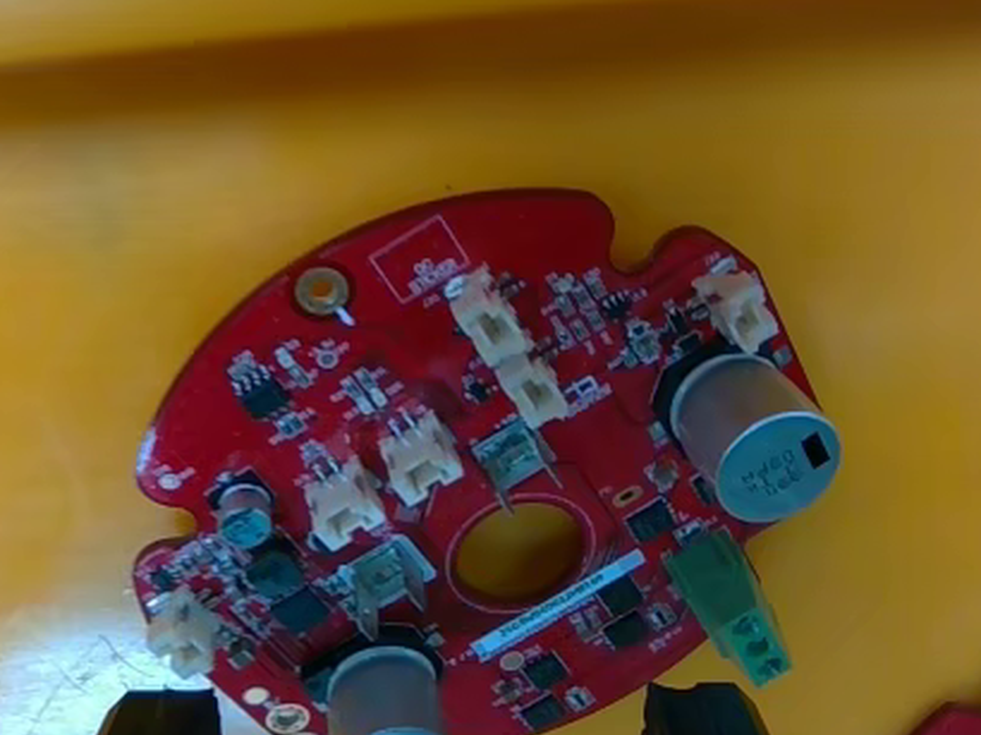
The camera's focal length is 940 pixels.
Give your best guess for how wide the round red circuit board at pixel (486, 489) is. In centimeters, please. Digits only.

9.4

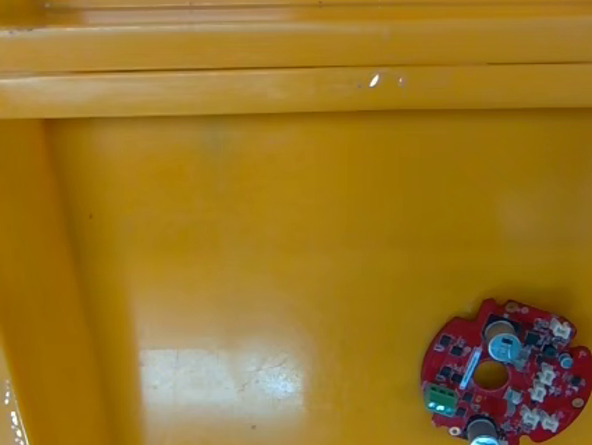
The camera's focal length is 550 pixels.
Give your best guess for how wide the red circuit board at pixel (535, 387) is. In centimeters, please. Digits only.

8.9

